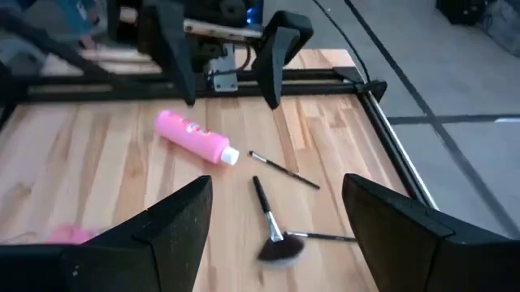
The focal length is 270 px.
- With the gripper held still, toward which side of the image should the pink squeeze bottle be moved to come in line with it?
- Right
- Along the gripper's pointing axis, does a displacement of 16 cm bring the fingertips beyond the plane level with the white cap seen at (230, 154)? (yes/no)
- No
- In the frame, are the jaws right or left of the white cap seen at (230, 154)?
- Right
